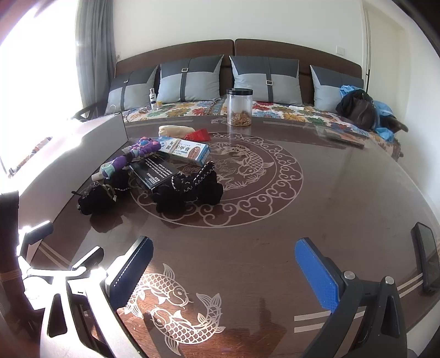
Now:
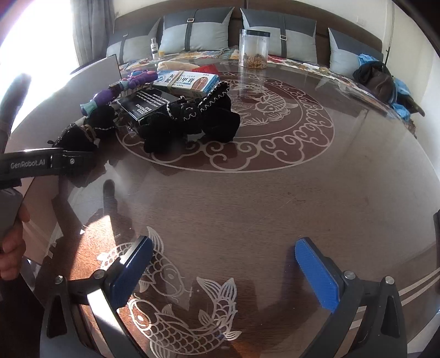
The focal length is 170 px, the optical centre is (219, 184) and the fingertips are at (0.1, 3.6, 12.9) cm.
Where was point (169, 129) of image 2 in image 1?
[174, 197]
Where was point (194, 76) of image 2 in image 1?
[190, 145]
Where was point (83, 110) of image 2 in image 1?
[104, 173]
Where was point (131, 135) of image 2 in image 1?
[143, 196]
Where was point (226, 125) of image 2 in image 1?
[214, 194]
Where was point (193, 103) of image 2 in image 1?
[190, 178]
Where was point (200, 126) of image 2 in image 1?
[196, 194]
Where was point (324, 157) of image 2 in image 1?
[289, 208]
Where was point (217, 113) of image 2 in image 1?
[207, 185]
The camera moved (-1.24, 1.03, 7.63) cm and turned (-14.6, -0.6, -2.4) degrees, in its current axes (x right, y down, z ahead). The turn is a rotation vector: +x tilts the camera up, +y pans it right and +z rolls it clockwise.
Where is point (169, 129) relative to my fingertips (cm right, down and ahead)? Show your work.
Same point in image 1: (174, 197)
Lens distortion: too large to triangulate
Depth: about 15.7 cm
Right of the camera: about -4.9 cm
Down from the camera: about -5.5 cm
Offset = (right, down, depth) - fingertips = (-4.9, -5.5, 15.7) - (0.1, 3.6, 12.9) = (-5.0, -9.1, 2.8) cm
Between the fingers? no
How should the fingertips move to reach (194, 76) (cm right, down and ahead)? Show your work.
Same point in image 1: (190, 145)
Lens distortion: too large to triangulate
Depth: about 23.5 cm
Right of the camera: about -4.0 cm
Down from the camera: about -17.8 cm
Offset = (right, down, depth) - fingertips = (-4.0, -17.8, 23.5) - (0.1, 3.6, 12.9) = (-4.1, -21.4, 10.6) cm
Between the fingers? no
